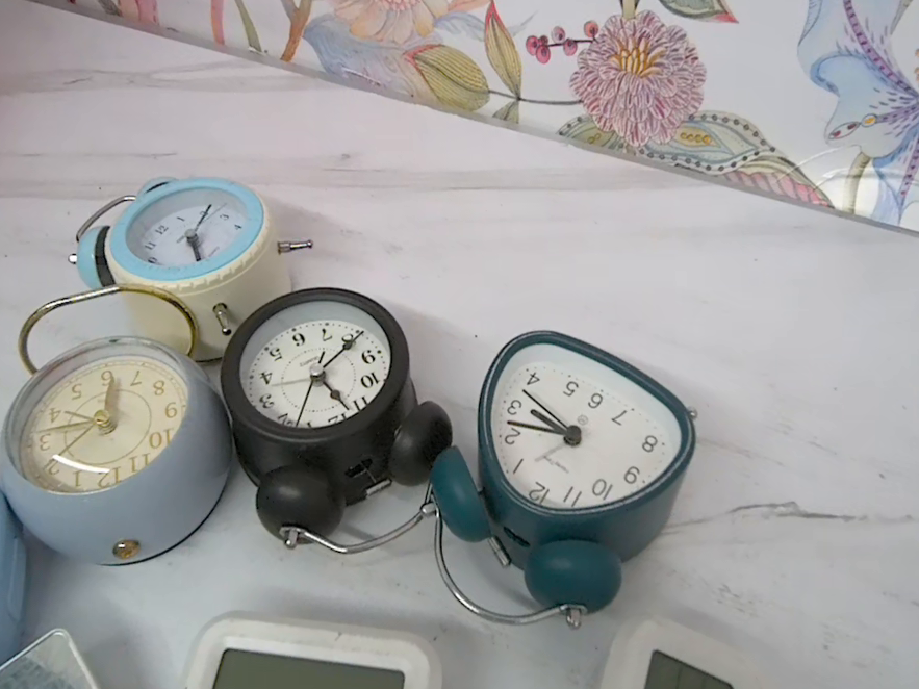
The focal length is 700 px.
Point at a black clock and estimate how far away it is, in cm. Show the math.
Pixel: (333, 428)
Endpoints: (267, 303), (367, 494)
Size in the image = √((367 − 267)² + (494 − 303)²) = 216 px
True size ≈ 9.2 cm
Depth = focal length × true size / size in the image = 700 × 9.2 / 216 = 29.8 cm
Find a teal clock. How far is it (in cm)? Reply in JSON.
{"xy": [583, 433], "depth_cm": 27.5}
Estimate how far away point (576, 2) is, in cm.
46.6
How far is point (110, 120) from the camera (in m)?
0.50
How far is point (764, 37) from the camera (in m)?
0.44
